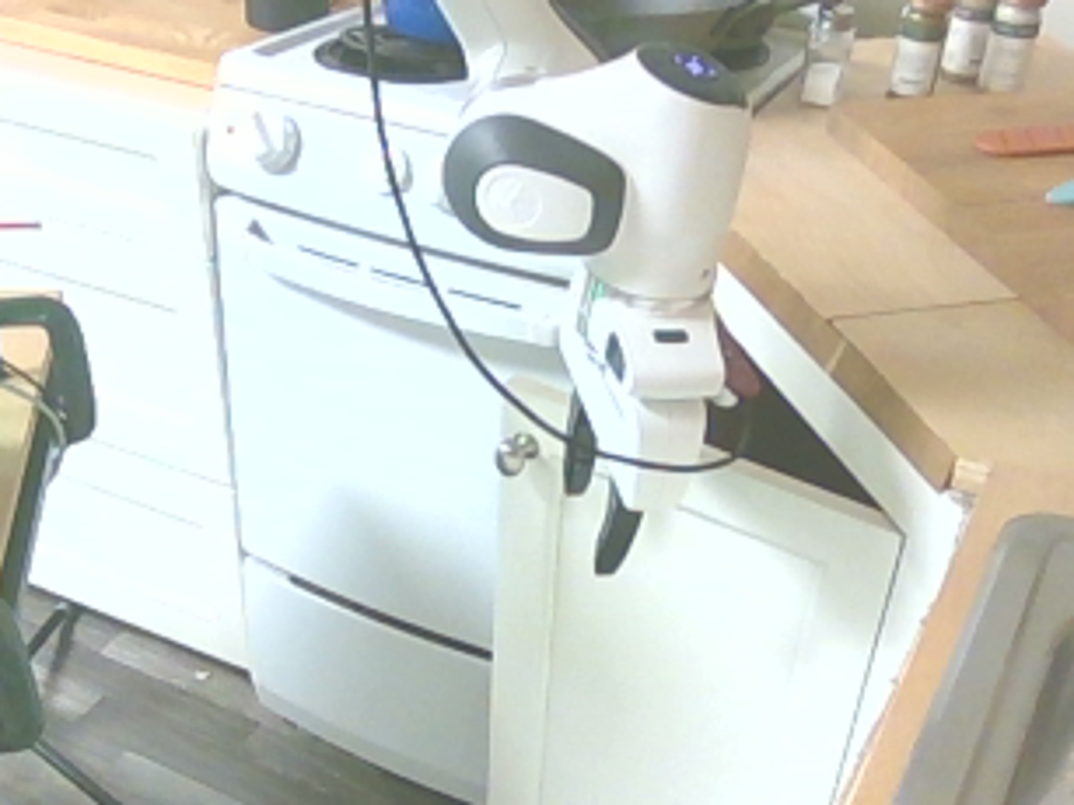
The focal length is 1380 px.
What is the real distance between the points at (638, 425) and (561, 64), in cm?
22.6
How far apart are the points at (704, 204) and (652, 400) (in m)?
0.119
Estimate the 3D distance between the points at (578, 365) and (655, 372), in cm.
14.7
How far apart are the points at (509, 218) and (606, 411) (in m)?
0.159
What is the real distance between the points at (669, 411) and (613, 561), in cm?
16.1
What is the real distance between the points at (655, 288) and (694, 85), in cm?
12.2
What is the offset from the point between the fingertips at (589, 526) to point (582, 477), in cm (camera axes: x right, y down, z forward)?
-0.4, -3.7, 1.9
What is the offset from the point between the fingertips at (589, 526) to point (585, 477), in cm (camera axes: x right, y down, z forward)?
-0.1, -3.7, 2.0
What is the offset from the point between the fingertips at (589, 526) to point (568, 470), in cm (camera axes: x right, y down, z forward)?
-1.5, -4.2, 1.2
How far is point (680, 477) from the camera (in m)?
0.861
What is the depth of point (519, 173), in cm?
78.4
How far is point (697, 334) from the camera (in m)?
0.846
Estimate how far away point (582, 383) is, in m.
0.956
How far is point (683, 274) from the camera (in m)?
0.832
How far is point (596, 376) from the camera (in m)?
0.927
